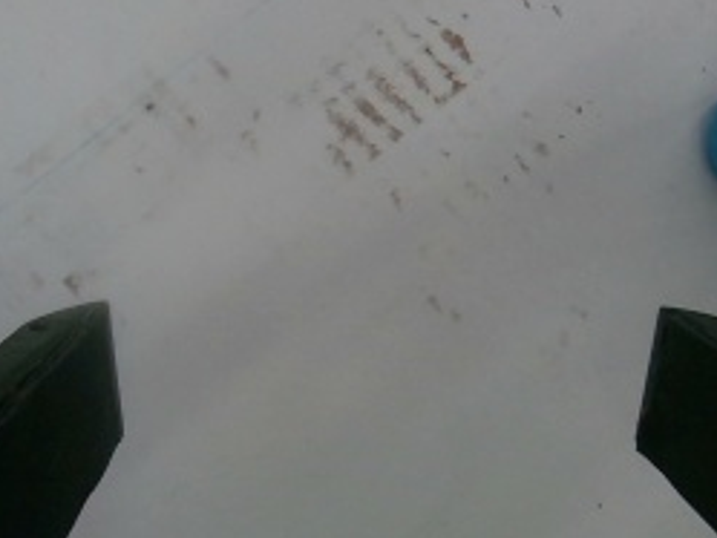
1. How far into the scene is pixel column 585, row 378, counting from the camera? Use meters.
0.26
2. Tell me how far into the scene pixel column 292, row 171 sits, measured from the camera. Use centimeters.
25
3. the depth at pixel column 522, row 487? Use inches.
10
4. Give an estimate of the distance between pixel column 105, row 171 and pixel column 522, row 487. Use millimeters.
210
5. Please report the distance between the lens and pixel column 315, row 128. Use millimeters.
251
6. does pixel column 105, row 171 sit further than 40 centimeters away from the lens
no
